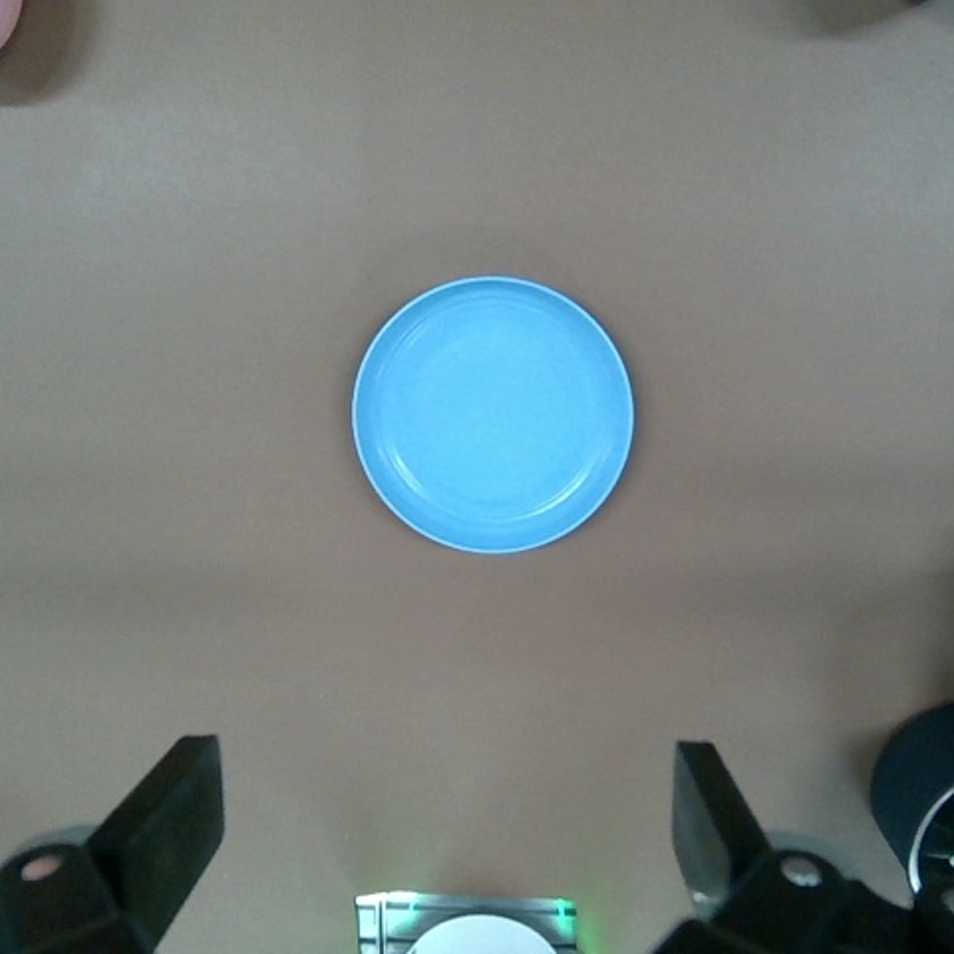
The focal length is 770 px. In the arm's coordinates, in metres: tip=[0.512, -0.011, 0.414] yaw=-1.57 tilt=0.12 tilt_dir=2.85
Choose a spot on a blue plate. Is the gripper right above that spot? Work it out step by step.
Blue plate: pixel (493, 398)
Where the gripper would land: (505, 431)
Offset right in the picture ≈ -0.008 m
Offset up in the picture ≈ 0.024 m
Picture right, in the arm's axes = (cos(yaw), sin(yaw)) = (cos(-1.57), sin(-1.57)) = (0.001, -1.000)
Picture up, in the arm's axes = (-sin(yaw), cos(yaw)) = (1.000, 0.001)
Move = offset right × picture right + offset up × picture up = -0.008 × (0.001, -1.000) + 0.024 × (1.000, 0.001) = (0.024, 0.008) m
New position = tip + move = (0.512, -0.011) + (0.024, 0.008) = (0.536, -0.003) m
Length of the move = √(0.024² + 0.008²) = 0.025 m
Lined up (within 0.02 m)? 0.025 ≥ 0.02, so no
